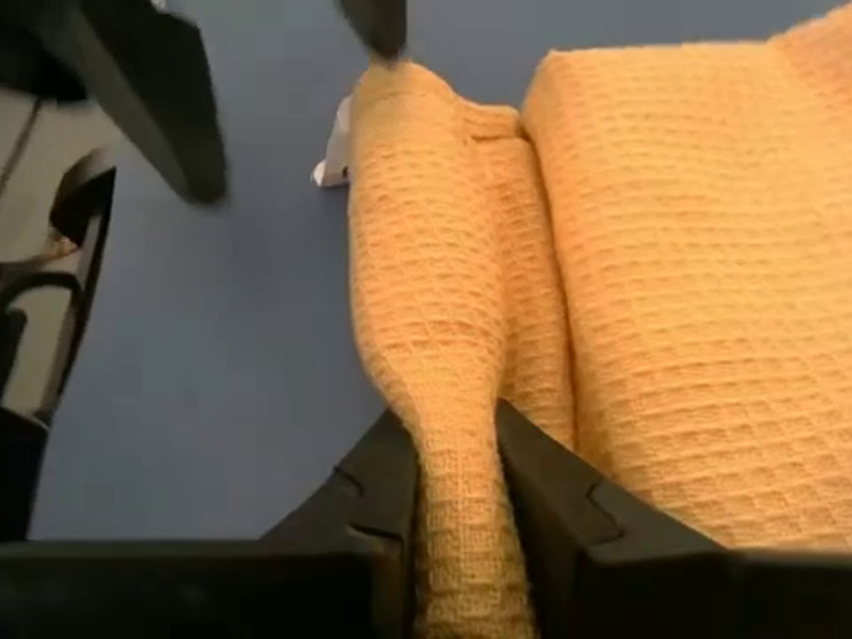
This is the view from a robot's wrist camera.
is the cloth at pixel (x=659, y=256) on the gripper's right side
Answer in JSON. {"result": true}
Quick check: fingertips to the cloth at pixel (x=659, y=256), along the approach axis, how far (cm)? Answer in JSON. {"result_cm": 1.6}
